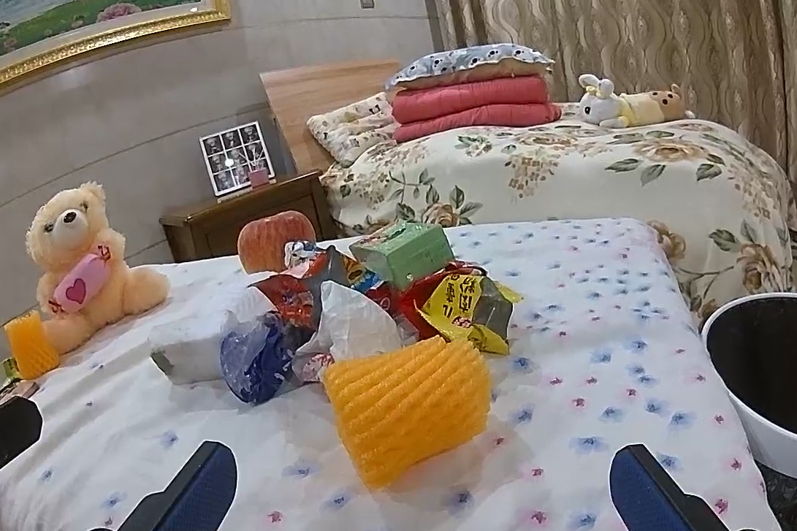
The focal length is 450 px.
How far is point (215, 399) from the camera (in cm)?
30.1
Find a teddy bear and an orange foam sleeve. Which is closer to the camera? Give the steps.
Teddy bear: pixel (71, 234), depth: about 44.0 cm
Orange foam sleeve: pixel (404, 406), depth: about 19.4 cm
Compare the depths: 19.4 < 44.0
Closer: orange foam sleeve
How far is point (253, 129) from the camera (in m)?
1.525
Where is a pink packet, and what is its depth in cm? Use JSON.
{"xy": [83, 280], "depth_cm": 44.5}
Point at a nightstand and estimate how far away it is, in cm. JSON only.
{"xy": [201, 231], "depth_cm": 129.1}
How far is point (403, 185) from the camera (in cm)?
136.4
